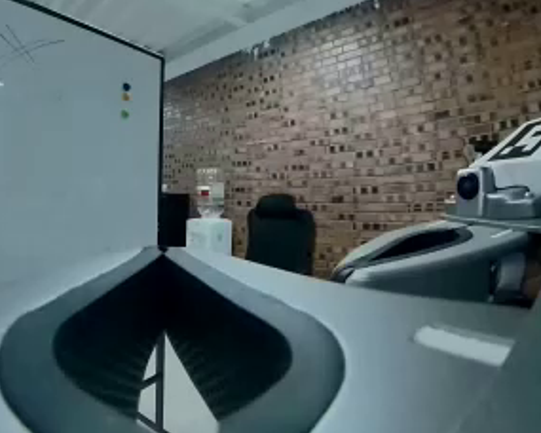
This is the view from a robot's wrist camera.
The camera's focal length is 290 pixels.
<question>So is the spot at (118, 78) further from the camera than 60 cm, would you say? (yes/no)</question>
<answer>Yes.</answer>
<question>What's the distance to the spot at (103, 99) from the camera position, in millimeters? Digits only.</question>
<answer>744</answer>
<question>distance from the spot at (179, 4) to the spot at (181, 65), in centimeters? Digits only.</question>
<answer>89.5</answer>
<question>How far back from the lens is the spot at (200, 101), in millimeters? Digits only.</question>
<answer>2861</answer>
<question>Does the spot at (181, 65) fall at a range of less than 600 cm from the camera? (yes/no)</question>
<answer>Yes.</answer>
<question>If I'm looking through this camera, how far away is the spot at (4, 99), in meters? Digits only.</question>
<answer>0.463</answer>
